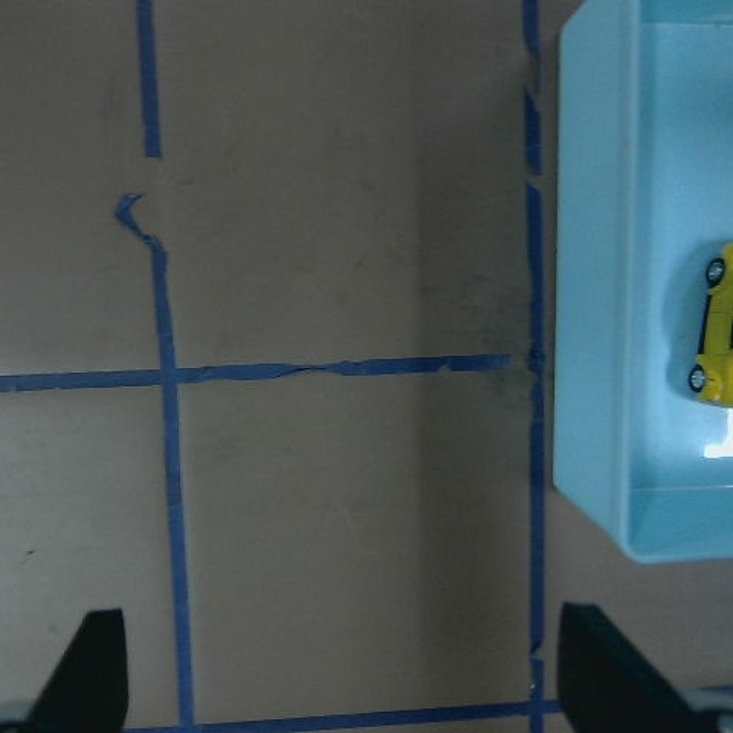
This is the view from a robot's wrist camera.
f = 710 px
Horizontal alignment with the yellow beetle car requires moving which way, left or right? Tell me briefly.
Right, I think.
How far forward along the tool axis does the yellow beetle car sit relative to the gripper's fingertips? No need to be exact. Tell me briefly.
28 cm ahead.
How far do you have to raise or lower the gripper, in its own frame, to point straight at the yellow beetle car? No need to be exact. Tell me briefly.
Around 3 cm up, I think.
